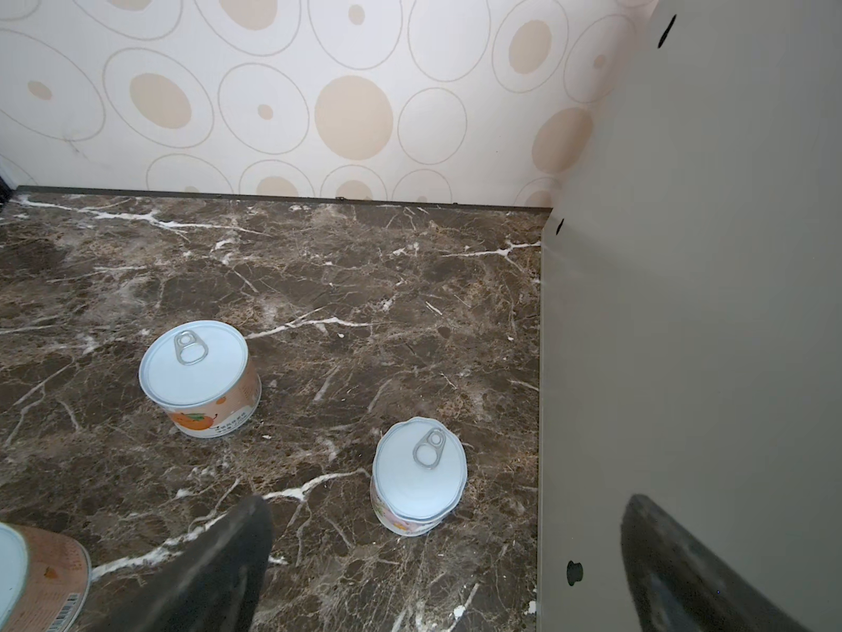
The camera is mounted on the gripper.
Centering the tool tip on the pink-labelled can @ (418, 475) calls for a sideways translation of 2 cm to the left.
Looking down the gripper's axis, the fingertips are behind the salmon can @ (198, 372) by 18 cm.
Seen from the wrist camera, the salmon can @ (198, 372) is offset from the fingertips by 19 cm to the left.
